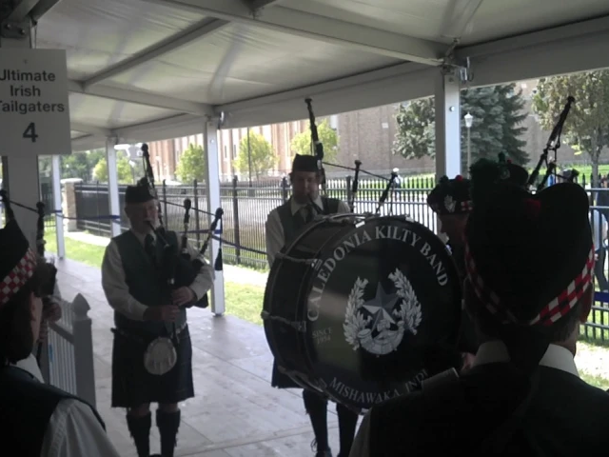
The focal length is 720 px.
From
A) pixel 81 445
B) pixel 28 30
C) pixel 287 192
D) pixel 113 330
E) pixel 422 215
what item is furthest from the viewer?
pixel 287 192

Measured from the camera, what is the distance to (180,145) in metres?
44.1

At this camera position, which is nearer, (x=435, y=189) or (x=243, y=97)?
(x=435, y=189)

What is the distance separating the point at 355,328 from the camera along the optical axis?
279 centimetres

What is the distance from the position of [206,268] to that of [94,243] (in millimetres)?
16543

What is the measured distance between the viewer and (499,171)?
9.25ft

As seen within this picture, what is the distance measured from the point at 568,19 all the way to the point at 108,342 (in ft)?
18.8

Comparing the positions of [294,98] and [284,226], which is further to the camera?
[294,98]

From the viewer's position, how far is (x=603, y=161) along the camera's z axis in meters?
14.3

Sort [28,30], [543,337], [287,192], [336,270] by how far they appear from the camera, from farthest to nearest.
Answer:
[287,192], [28,30], [336,270], [543,337]

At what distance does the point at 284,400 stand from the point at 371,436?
14.8 feet

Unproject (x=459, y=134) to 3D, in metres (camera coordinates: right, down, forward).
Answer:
(1.12, -0.68, 5.20)

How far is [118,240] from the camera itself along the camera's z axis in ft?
12.7

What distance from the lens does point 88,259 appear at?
1612 cm

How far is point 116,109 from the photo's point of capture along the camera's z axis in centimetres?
969

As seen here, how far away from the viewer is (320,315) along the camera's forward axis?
2.78 metres

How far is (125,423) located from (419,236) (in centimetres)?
318

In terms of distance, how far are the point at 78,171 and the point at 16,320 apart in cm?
5074

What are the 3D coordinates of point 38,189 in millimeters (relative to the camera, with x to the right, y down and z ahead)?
(-1764, -255, 4740)

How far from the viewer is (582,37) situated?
429 centimetres

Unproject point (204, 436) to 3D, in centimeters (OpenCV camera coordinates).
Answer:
(-68, 140, 483)

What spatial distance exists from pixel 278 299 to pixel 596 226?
5.19 metres
